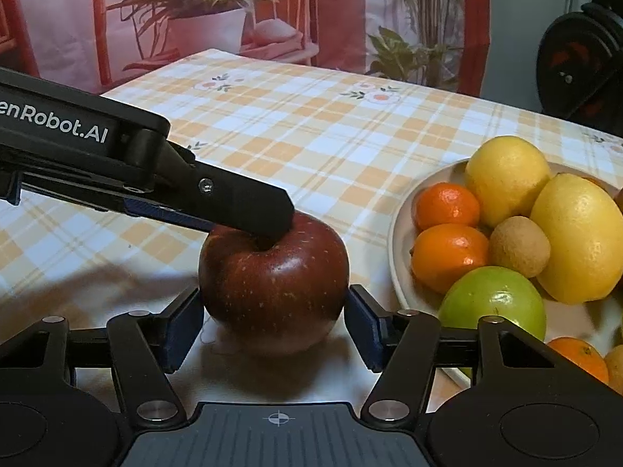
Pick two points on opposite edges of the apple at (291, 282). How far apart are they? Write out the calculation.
True span ≈ 5.0 cm
Opposite edges: (202, 299), (349, 272)
Span in the image = sqrt((349 - 202)^2 + (299 - 272)^2) = 149 px
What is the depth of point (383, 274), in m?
0.20
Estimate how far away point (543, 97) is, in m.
1.15
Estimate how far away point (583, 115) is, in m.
0.96
